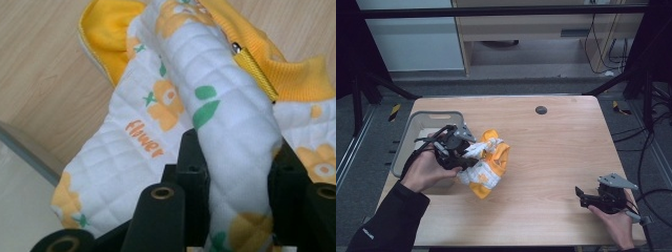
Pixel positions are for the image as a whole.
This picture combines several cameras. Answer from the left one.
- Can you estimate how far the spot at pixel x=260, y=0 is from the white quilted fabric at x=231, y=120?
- Straight line: 11.7 in.
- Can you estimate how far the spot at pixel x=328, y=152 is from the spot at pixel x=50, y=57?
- Straight line: 13.5 in.
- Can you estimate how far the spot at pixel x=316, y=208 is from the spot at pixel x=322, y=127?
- Straight line: 3.3 in.
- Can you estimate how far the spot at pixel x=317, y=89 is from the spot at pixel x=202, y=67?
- Straight line: 3.2 in.
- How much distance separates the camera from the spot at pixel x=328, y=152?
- Somewhere near 4.8 in.
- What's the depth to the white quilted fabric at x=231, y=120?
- The white quilted fabric at x=231, y=120 sits about 3.2 in away.
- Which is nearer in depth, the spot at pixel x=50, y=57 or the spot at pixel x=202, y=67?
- The spot at pixel x=202, y=67, it seems.
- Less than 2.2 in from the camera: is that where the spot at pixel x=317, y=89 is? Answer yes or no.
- no
